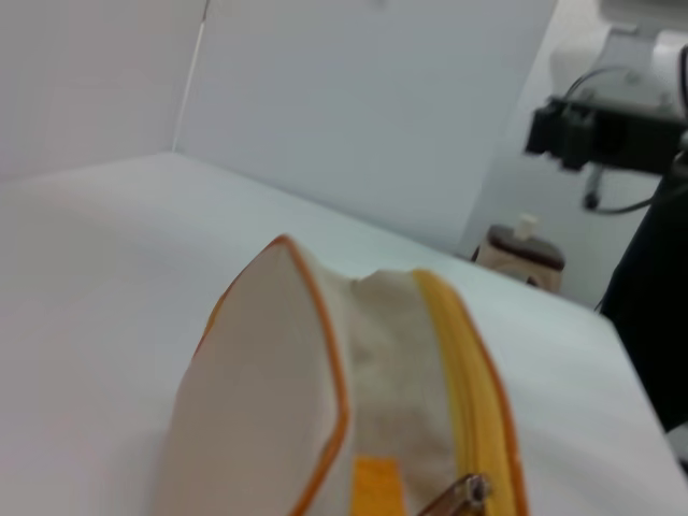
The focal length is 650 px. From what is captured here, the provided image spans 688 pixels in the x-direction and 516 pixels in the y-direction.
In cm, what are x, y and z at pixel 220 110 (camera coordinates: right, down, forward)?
(-15.7, -20.5, 89.1)

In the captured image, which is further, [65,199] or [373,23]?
[373,23]

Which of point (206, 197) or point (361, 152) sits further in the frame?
point (361, 152)

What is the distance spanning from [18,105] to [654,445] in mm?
611

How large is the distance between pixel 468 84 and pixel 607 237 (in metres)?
2.22

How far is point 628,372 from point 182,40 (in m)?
0.65

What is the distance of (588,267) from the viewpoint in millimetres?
2841

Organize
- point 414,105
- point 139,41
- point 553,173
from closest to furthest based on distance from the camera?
point 139,41
point 414,105
point 553,173

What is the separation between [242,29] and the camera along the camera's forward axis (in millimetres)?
857

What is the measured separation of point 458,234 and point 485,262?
1929mm

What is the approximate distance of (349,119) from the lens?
85.1 cm

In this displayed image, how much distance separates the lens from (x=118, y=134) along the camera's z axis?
0.77m

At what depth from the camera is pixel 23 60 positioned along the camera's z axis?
574mm

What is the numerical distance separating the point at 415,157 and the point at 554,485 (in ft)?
1.65

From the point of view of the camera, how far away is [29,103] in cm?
60.3

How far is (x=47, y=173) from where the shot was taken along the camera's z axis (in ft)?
2.19

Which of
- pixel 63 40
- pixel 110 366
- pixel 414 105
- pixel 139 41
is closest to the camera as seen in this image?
pixel 110 366

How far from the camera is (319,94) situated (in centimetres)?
85.3

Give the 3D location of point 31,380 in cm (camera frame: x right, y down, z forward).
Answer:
(-16.6, 6.5, 36.1)

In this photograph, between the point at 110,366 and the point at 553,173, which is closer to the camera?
the point at 110,366

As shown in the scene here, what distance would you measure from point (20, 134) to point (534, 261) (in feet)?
7.74

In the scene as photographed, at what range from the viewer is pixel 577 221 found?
2.81m

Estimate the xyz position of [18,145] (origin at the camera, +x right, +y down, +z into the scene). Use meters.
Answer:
(-0.293, -0.107, 0.611)
